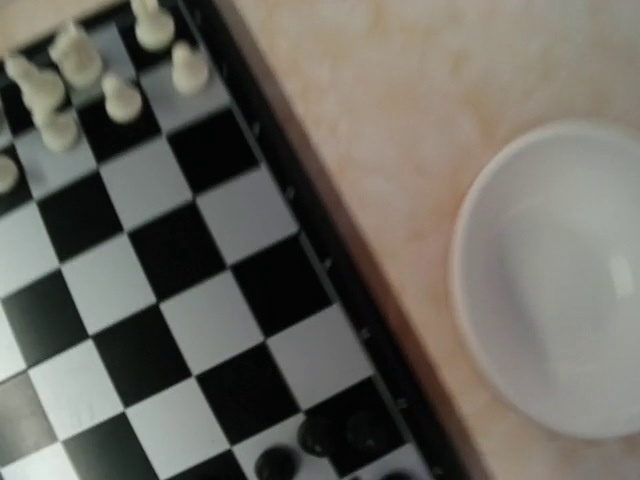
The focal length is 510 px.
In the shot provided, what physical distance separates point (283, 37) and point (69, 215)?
13.0 cm

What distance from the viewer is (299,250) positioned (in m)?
0.205

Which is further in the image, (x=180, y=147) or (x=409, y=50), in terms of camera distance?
(x=409, y=50)

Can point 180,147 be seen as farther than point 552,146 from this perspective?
Yes

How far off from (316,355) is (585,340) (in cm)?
11.6

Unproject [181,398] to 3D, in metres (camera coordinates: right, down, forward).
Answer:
(-0.052, 0.062, 0.192)

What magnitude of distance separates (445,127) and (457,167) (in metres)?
0.020

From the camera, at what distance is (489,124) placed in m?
0.236

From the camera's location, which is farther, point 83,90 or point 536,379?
point 83,90

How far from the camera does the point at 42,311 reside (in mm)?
194

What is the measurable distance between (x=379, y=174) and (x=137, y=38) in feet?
0.416

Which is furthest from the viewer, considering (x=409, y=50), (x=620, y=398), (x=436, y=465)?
(x=409, y=50)

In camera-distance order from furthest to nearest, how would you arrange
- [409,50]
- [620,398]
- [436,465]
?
[409,50] → [436,465] → [620,398]

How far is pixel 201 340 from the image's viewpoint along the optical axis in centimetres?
19.6

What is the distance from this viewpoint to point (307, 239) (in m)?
0.206

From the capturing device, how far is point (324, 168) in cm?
22.8

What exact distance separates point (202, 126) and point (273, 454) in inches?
5.40

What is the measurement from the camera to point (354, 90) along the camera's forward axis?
0.772 feet

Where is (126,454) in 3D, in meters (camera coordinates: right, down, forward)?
(-0.075, 0.085, 0.186)

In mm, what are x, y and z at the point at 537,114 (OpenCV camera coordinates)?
(111, -63, 239)

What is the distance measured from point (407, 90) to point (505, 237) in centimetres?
8.3

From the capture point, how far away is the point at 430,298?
220 mm

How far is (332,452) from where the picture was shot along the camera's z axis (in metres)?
0.191
